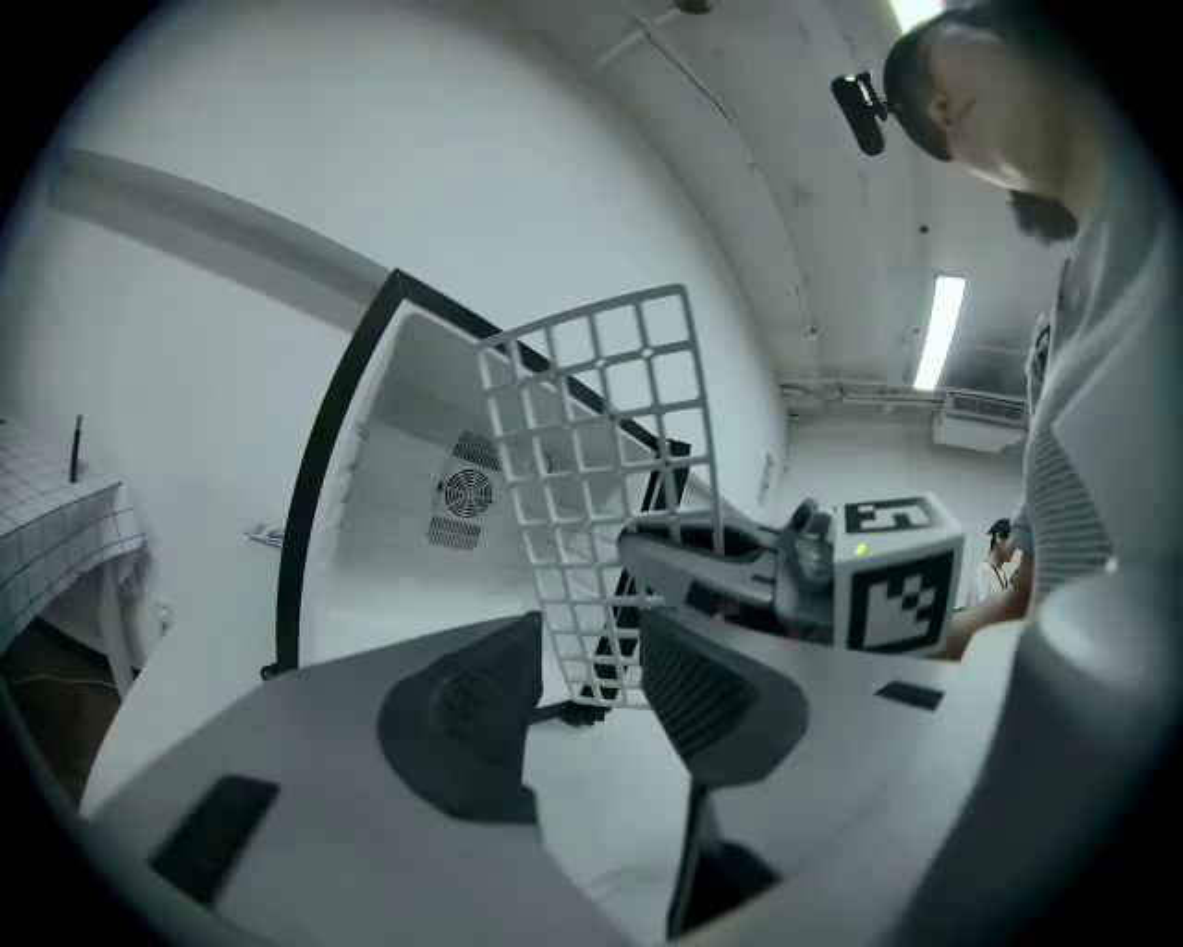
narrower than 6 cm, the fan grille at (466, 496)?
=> No.
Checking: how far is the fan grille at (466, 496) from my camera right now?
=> 445 mm.
